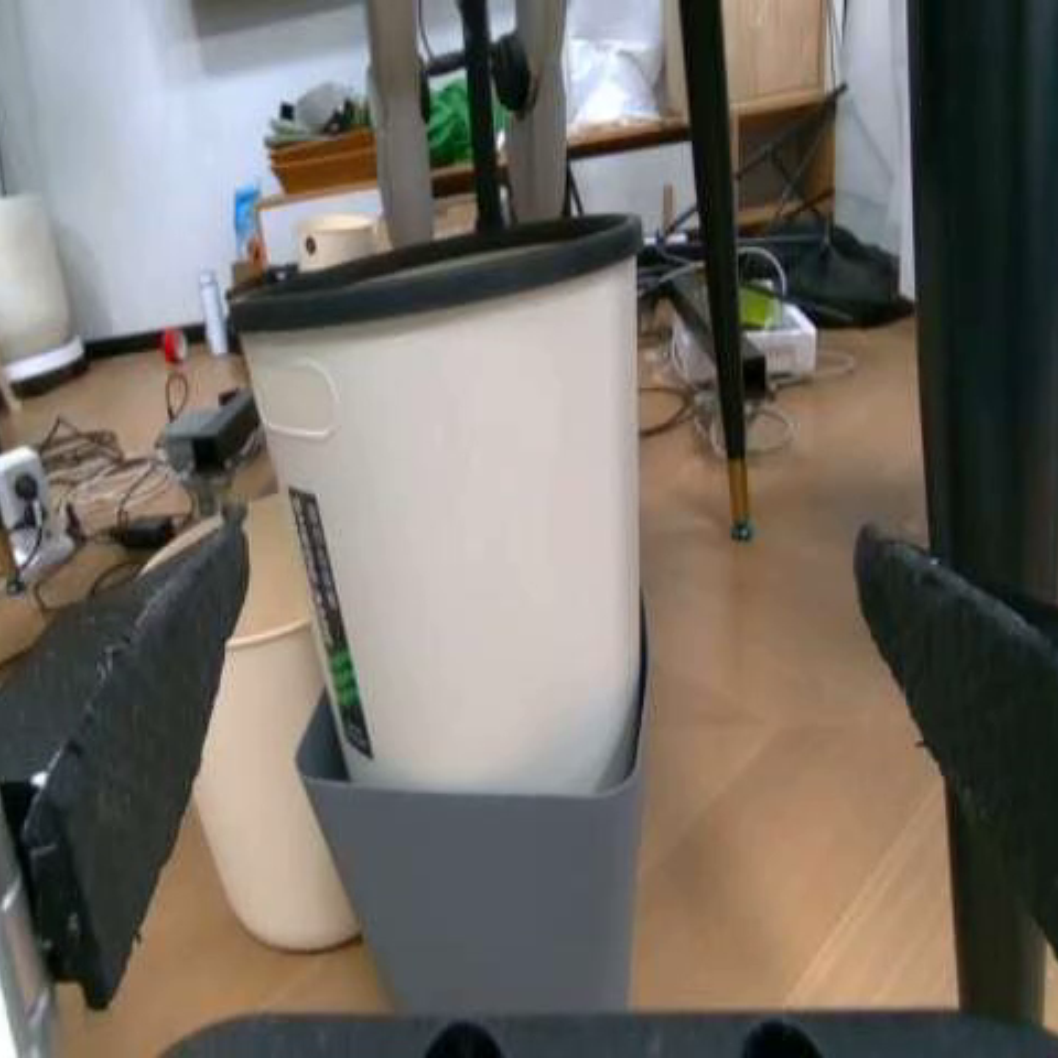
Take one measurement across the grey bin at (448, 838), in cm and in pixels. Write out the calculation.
Actual size ≈ 17.6 cm
Opposite edges: (326, 841), (637, 834)
Size in the image = sqrt((637 - 326)^2 + (841 - 834)^2) = 311 px
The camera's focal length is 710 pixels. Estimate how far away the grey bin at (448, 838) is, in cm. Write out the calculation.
Distance from the camera = focal length * actual size / size in the image = 710 * 17.6 / 311 = 40.2 cm
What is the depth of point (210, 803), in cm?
57.4
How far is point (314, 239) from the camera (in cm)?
205.5
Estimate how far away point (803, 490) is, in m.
1.137
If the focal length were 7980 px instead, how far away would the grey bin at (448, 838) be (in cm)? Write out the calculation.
Distance from the camera = focal length * actual size / size in the image = 7980 * 17.6 / 311 = 451.6 cm
